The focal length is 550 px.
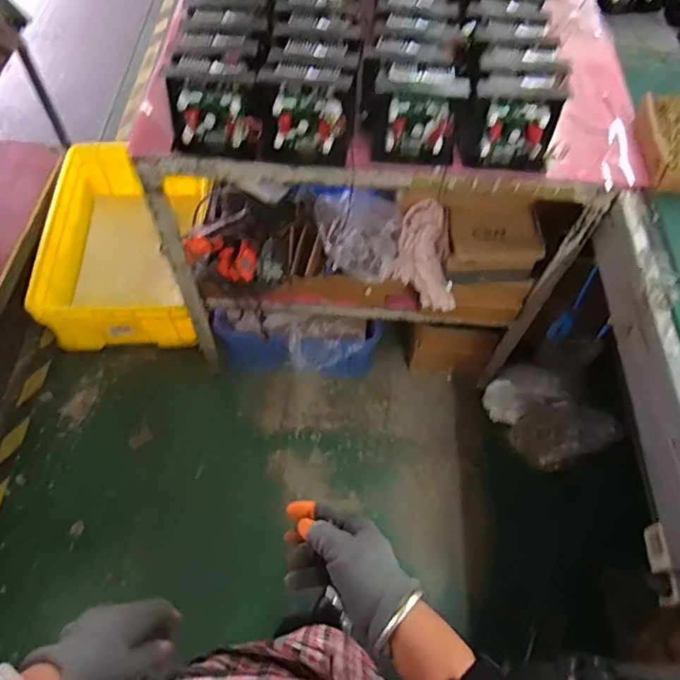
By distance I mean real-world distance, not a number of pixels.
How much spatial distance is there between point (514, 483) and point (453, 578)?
27.3 cm

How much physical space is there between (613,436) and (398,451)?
20.49 inches

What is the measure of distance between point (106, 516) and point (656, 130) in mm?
1369

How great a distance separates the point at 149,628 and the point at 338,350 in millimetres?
882

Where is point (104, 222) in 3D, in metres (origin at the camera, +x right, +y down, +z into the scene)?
(-0.741, -0.369, 1.720)

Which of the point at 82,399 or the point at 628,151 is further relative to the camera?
the point at 82,399

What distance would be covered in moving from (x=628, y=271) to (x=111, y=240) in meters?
1.486

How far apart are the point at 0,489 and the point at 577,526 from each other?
1.333 meters

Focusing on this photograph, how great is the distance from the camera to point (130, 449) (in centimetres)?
137.6

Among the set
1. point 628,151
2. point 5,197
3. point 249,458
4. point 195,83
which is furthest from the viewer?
point 5,197

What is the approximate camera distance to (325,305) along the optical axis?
3.956ft

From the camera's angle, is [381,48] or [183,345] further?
[183,345]

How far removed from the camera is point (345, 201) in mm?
1114

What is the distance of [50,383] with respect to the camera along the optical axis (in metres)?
1.447

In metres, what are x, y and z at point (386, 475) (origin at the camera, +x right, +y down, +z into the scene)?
(0.123, 0.353, 1.433)

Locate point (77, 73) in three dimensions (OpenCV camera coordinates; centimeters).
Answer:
(-102.5, -104.2, 214.3)

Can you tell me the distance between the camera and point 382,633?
1.325 feet

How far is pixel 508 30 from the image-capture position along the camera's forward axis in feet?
2.870

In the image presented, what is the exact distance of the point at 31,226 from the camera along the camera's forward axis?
4.904 feet

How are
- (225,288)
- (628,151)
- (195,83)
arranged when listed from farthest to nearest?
(225,288) > (628,151) > (195,83)

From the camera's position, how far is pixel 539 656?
3.649ft

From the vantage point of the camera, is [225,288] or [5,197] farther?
[5,197]

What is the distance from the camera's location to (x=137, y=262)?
1.767 m
